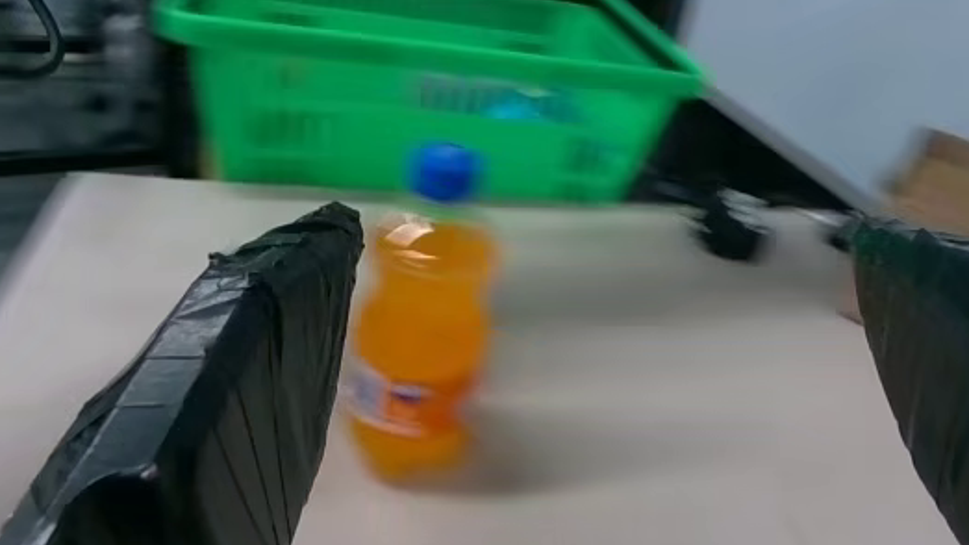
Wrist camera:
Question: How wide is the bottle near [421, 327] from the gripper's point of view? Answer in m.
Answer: 0.050

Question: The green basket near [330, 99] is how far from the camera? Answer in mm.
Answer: 511

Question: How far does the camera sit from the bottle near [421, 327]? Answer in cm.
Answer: 28.5

